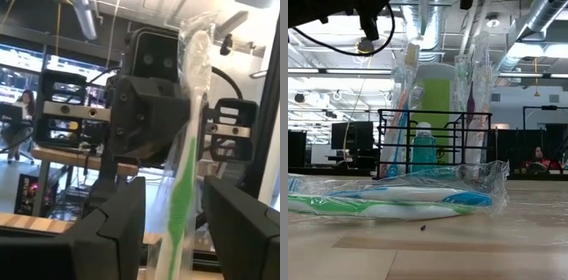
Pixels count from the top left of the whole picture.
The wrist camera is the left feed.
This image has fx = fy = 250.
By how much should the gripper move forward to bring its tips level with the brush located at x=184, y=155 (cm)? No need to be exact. 2
